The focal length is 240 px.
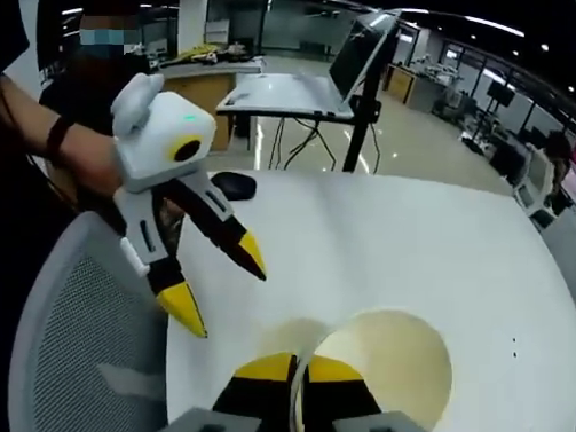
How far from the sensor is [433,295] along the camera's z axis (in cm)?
34.5

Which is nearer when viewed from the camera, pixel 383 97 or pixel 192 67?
pixel 192 67

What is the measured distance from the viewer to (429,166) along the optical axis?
2.159m

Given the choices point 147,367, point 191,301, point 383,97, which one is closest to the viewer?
point 191,301

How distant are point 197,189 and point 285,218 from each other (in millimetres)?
233

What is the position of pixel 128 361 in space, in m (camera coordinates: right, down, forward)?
(-0.199, 0.172, 0.205)

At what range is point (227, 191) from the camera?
0.438m

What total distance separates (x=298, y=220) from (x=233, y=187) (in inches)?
5.44

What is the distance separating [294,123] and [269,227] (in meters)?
2.170

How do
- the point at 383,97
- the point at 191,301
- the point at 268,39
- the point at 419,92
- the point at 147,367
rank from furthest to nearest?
the point at 268,39 > the point at 383,97 > the point at 419,92 > the point at 147,367 > the point at 191,301

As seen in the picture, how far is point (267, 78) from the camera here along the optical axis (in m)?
0.614

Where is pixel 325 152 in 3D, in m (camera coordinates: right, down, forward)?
(0.330, -0.562, 2.061)

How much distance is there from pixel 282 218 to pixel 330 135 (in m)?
2.110

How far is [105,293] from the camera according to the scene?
0.214 metres

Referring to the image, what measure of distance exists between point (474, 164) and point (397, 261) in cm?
338.7

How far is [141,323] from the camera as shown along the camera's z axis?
25.1 cm

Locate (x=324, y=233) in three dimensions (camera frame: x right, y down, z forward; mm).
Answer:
(64, 30, 415)

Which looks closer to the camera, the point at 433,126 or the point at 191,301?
the point at 191,301

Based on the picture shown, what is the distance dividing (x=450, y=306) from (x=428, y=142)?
303.6 cm

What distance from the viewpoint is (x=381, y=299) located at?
0.333 meters

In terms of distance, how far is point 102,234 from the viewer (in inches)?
9.02

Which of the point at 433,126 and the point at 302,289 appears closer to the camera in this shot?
the point at 302,289

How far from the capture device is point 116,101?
12.7cm
